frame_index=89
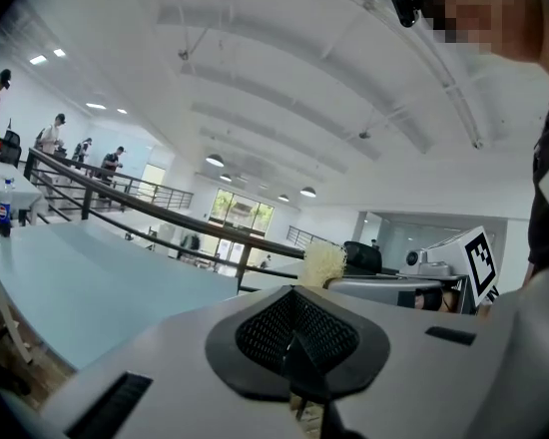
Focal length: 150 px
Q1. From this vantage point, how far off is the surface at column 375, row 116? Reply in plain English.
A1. 2.2 meters or so.

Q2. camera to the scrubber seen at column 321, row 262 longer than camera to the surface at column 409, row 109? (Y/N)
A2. N

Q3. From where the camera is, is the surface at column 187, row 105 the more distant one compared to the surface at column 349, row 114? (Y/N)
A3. Y

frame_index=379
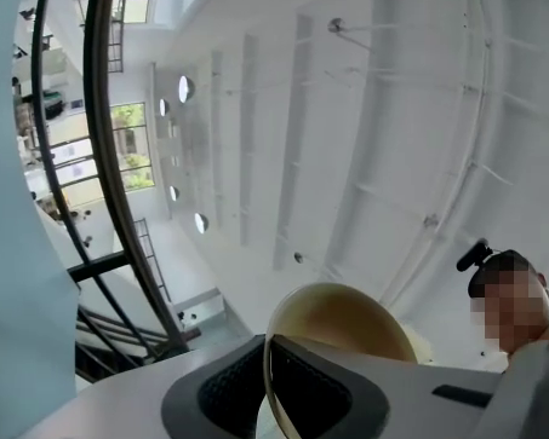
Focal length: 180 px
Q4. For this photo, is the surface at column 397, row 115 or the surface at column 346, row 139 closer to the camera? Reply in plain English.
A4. The surface at column 397, row 115 is closer.

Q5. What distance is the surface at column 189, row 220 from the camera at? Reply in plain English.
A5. Close to 6.3 meters.

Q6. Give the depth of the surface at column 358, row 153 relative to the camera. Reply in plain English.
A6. 2.5 meters from the camera.

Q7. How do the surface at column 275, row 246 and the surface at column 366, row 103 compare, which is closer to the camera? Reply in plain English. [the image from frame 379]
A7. The surface at column 366, row 103 is closest.

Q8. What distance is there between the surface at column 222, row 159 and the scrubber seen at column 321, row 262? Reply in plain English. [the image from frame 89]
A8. 4.8 meters

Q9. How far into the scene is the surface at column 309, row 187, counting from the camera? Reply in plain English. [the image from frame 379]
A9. 3.5 meters.

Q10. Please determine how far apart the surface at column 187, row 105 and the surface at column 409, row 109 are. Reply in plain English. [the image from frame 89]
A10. The distance is about 5.8 meters.

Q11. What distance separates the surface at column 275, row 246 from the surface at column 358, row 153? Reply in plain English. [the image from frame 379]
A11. Just about 2.9 meters.

